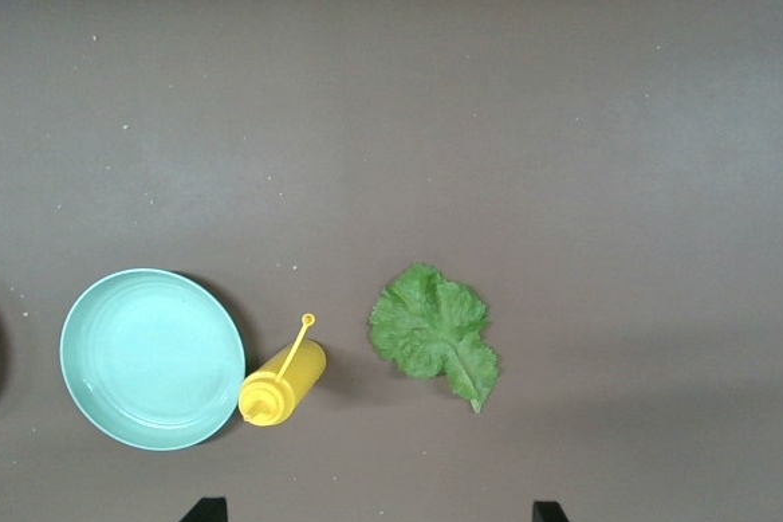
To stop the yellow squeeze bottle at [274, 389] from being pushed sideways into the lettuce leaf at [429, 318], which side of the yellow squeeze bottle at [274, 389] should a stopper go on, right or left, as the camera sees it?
right

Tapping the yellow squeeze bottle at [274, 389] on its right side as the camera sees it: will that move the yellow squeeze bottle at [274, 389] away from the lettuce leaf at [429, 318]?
yes

